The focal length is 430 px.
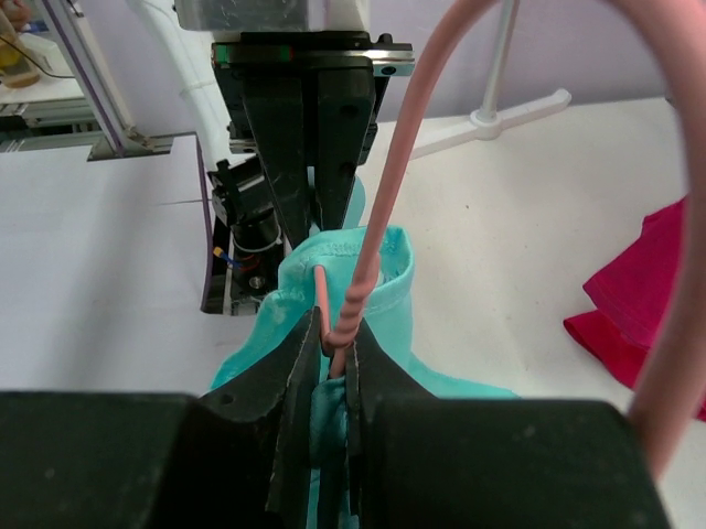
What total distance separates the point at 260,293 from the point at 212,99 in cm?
23.0

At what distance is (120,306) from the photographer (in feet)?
1.81

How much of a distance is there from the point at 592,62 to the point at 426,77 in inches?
34.52

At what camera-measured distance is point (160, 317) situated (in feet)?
1.76

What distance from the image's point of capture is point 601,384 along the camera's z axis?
45.3cm

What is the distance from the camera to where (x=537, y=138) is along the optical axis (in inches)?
29.40

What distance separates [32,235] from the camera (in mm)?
648

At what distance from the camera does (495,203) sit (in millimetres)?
644

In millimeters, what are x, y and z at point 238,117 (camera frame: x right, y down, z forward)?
(-52, -70, 196)

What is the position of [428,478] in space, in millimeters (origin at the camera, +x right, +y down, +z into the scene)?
(5, 15, 30)

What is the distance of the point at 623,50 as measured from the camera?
769 mm

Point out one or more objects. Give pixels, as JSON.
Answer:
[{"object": "pink hanger", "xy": [388, 189]}]

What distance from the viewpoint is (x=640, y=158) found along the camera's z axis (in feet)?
2.30

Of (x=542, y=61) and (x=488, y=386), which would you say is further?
(x=542, y=61)

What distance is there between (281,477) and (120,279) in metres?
0.59

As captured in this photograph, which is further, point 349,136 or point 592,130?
point 592,130

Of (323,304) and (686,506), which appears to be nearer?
(323,304)

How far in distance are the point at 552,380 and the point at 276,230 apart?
0.37m
